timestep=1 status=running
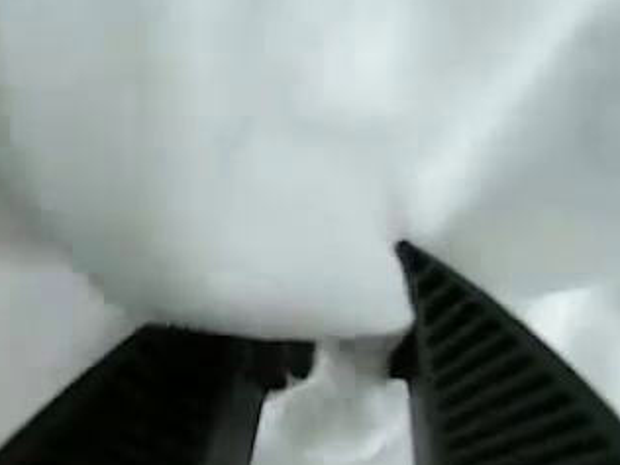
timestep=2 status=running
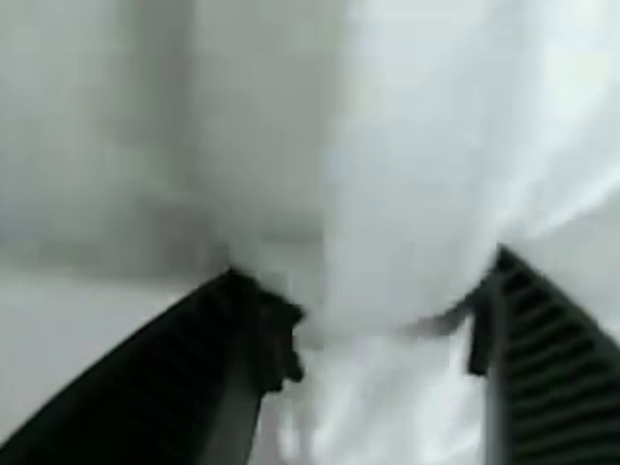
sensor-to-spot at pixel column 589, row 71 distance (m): 0.114
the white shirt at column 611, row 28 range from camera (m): 0.111
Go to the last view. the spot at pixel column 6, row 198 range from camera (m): 0.102
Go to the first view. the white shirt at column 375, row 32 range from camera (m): 0.111
